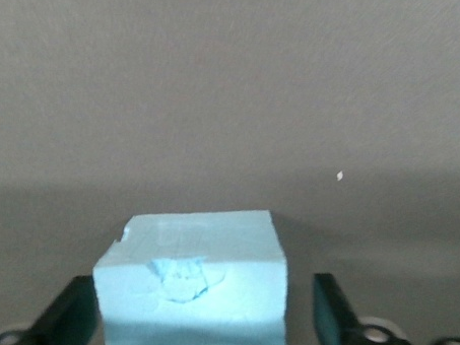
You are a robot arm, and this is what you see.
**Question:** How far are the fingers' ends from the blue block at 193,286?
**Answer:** 41 mm

